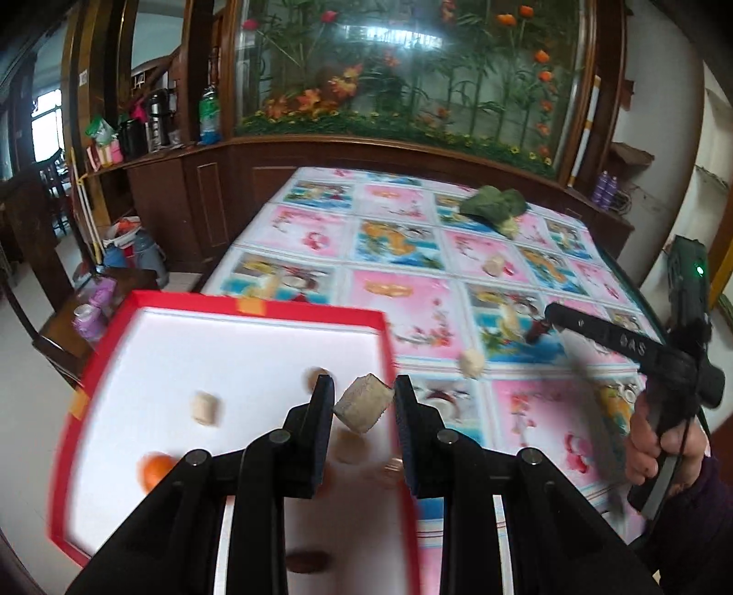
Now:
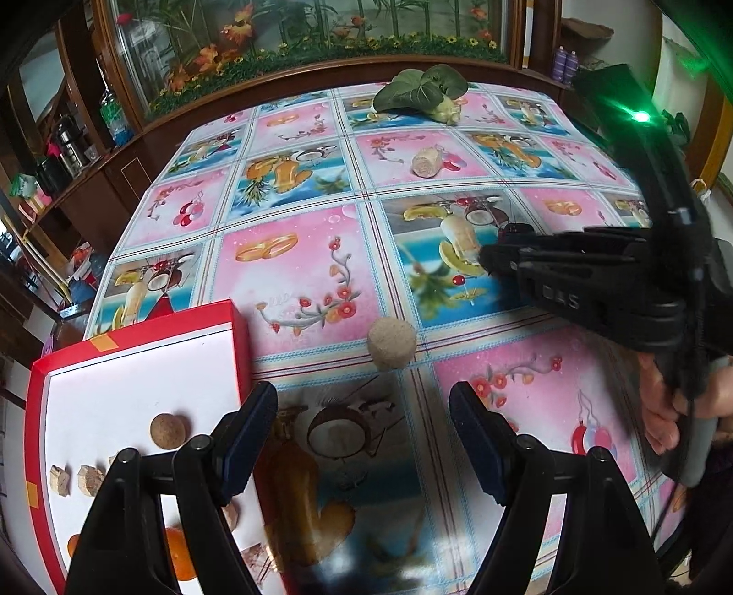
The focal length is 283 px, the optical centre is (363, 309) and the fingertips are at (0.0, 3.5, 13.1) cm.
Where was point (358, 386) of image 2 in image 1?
[451, 383]
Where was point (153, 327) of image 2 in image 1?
[315, 311]
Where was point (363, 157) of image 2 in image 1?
[451, 248]
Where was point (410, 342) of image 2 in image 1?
[484, 364]
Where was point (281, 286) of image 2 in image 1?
[401, 316]
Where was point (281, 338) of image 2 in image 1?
[404, 347]
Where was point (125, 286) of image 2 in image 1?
[256, 272]
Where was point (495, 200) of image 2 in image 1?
[531, 300]
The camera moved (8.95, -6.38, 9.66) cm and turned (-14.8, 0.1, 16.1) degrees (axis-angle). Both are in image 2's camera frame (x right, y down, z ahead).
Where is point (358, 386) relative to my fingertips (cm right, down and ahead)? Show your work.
In image 1: (451, 383)
Lens distortion: small
Without the rotation = (451, 383) rotated by (14.8, -0.1, -16.1) degrees = (455, 283)
Parallax in y = 283 - 386 = -103 px
Pixels from centre = 283 - 309 = -26 px
Depth = (focal length · move down - pixels from centre · move ahead) / parallax = (283 · (-6.38) - (-26) · 9.66) / (-103) = (-1805.54 - (-251.16)) / (-103) = -1554.38 / (-103) = 15.1 cm
Right of the camera = (x - centre x) · depth / focal length = (358 - 363) · 15.1 / 283 = -0.3 cm
Down from the camera = (y - centre y) · depth / focal length = (386 - 309) · 15.1 / 283 = 4.1 cm
Offset = (right, down, depth) - fingertips = (-0.3, 4.1, 15.1) - (0.0, 3.5, 13.1) = (-0.3, 0.6, 2.0) cm
Would the fingertips close on that exact spot? no
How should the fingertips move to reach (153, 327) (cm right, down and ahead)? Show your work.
In image 1: (315, 311)
Lens distortion: too large to triangulate
Depth ≈ 15.2 cm
Right of the camera ≈ -14.2 cm
Down from the camera ≈ 1.2 cm
Offset = (right, down, depth) - fingertips = (-14.2, 1.2, 15.2) - (0.0, 3.5, 13.1) = (-14.2, -2.3, 2.1) cm
Would the fingertips close on that exact spot? no
